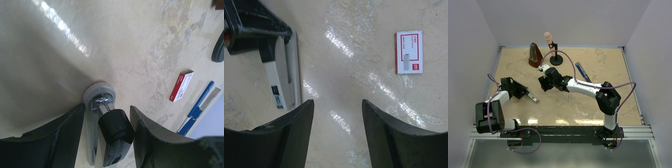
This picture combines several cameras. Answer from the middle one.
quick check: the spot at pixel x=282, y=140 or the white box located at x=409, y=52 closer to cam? The spot at pixel x=282, y=140, I think.
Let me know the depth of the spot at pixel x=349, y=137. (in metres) Close to 0.247 m.
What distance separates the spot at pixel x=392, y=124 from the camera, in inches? Around 3.2 in.
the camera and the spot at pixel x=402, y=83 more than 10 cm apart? yes
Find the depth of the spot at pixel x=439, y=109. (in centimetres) Around 22.3 cm.
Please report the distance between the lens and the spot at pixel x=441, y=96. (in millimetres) Around 222 mm.
